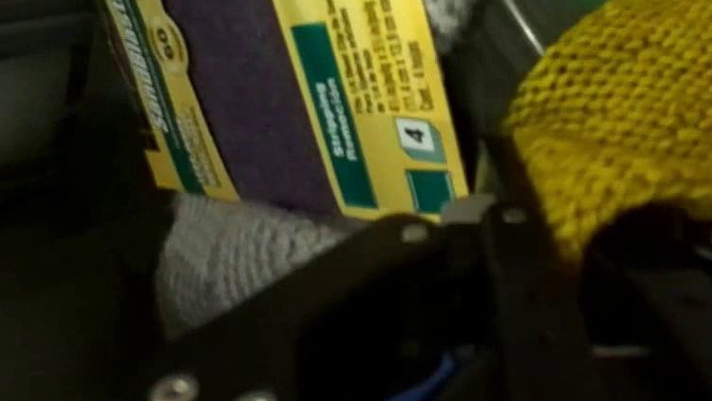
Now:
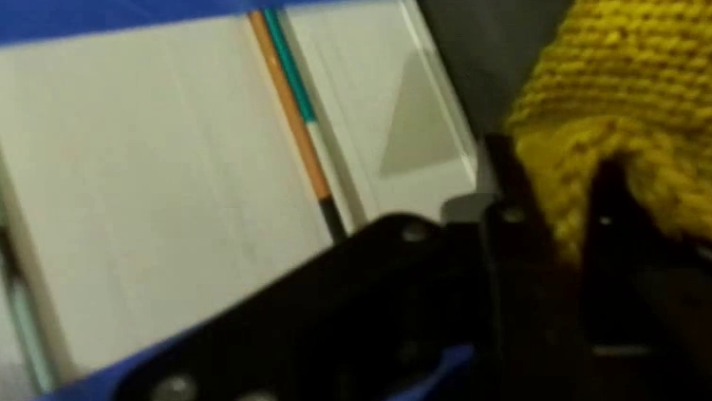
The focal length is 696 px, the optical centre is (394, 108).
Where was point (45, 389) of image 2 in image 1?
out of view
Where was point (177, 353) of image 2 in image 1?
on the gripper
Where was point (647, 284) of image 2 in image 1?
on the gripper
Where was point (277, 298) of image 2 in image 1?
on the gripper
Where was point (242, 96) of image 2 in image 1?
out of view
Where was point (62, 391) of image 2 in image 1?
out of view
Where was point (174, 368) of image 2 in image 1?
on the gripper
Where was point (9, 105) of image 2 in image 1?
out of view
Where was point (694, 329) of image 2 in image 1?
on the gripper
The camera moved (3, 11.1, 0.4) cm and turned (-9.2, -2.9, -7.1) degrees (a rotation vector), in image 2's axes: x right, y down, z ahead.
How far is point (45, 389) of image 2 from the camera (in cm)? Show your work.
Match in image 1: out of view, so can't triangulate
Depth ≈ 14.3 cm
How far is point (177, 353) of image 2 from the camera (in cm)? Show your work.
Match in image 1: it moves with the camera, so can't triangulate
Depth ≈ 9.0 cm
